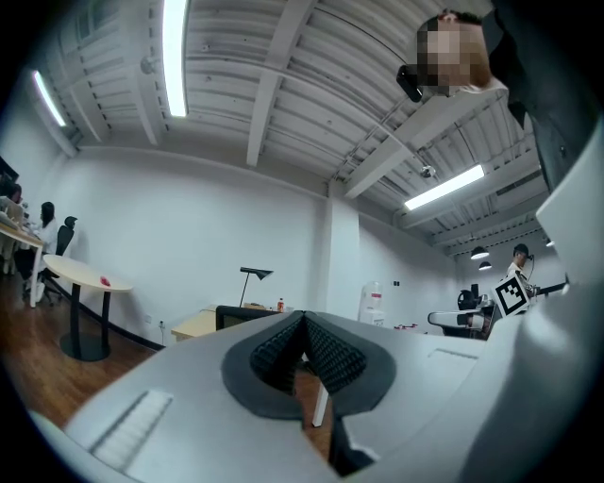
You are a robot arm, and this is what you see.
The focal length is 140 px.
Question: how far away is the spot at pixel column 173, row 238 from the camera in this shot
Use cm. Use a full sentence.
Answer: The distance from the camera to the spot at pixel column 173, row 238 is 140.9 centimetres.

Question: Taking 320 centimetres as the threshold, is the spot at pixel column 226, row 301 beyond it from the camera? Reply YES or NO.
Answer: NO

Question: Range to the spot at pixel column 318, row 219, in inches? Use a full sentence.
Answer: Measured from the camera, the spot at pixel column 318, row 219 is 89.4 inches away.

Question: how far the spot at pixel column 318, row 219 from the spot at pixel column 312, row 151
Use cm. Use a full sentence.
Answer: The estimated distance from the spot at pixel column 312, row 151 to the spot at pixel column 318, row 219 is 107.4 centimetres.

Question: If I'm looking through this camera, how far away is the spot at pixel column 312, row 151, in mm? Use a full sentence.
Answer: Measured from the camera, the spot at pixel column 312, row 151 is 1949 millimetres away.

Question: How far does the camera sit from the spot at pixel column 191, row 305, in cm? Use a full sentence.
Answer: The range from the camera to the spot at pixel column 191, row 305 is 132.6 centimetres.

